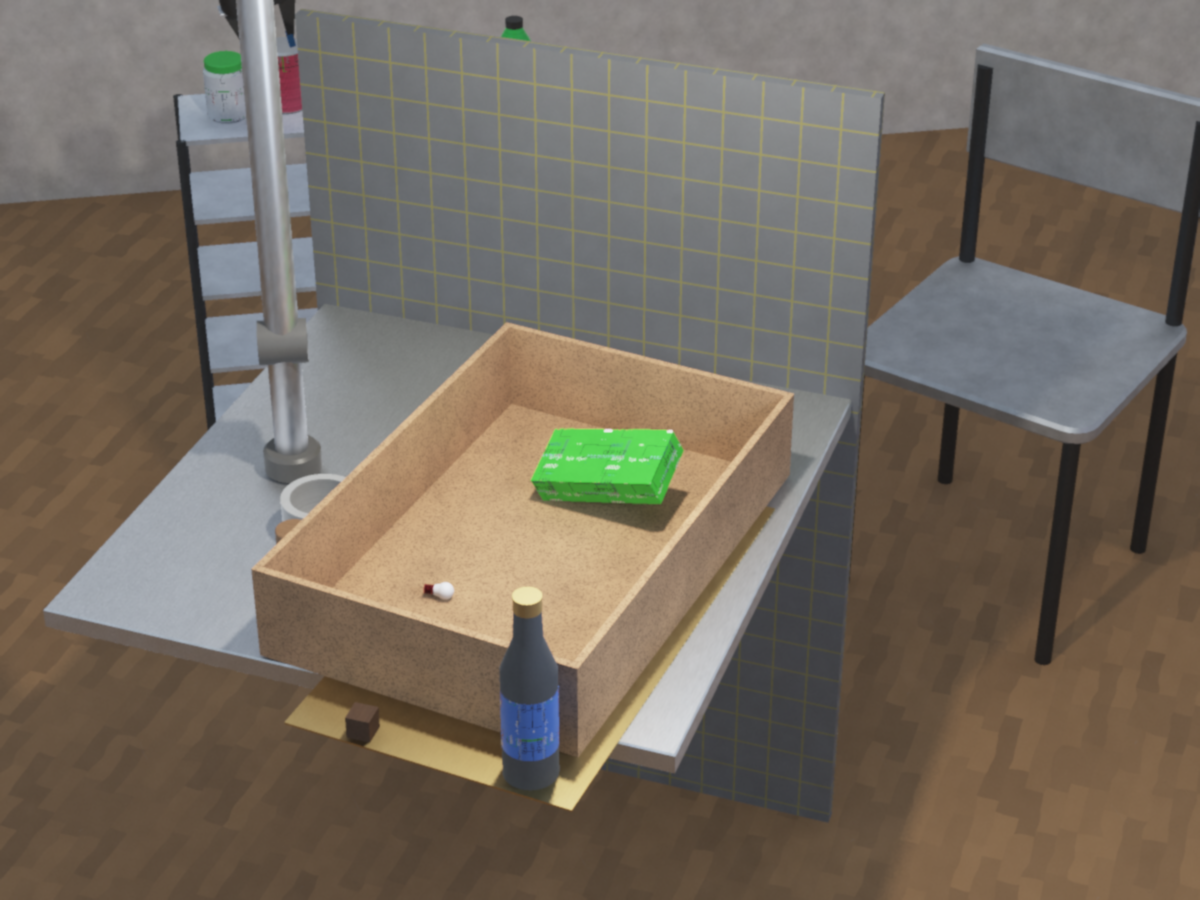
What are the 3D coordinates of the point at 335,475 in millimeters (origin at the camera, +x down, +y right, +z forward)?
(31, -323, 2822)

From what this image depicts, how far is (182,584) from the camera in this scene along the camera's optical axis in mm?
2715

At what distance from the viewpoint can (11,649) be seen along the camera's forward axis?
150.25 inches

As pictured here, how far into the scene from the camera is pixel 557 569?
273.1 centimetres

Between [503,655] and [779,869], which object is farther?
[779,869]

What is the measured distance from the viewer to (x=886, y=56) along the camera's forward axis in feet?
17.559

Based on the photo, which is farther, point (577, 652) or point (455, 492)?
point (455, 492)

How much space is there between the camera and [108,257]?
4.950 m

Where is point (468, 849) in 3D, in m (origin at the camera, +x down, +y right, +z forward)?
(0.592, -0.195, 3.417)

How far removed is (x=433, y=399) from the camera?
2828 mm

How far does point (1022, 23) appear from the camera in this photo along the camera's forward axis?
5368 millimetres

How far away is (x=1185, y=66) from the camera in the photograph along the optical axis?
550.7 cm

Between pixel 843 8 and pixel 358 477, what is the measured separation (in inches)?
114.14

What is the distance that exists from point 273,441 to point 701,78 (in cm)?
70.5

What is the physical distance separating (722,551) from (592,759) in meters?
0.382

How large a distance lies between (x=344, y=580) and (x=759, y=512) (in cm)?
51.5

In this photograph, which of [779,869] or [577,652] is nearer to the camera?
[577,652]
